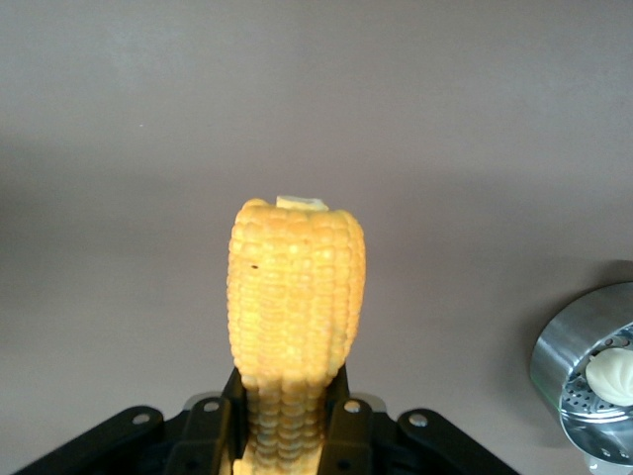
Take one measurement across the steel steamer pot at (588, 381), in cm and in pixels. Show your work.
Real span ≈ 21.2 cm
Edge pixels: (581, 297), (581, 450)
Apparent span = 450 - 297 = 153 px
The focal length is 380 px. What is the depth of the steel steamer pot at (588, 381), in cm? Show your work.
Distance = focal length * real span / apparent span = 380 * 21.2 / 153 = 52.7 cm
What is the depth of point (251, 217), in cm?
12.6
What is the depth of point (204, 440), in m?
0.097
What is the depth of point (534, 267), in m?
0.503
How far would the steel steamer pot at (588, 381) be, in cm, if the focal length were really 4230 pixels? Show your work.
Distance = focal length * real span / apparent span = 4230 * 21.2 / 153 = 586.1 cm
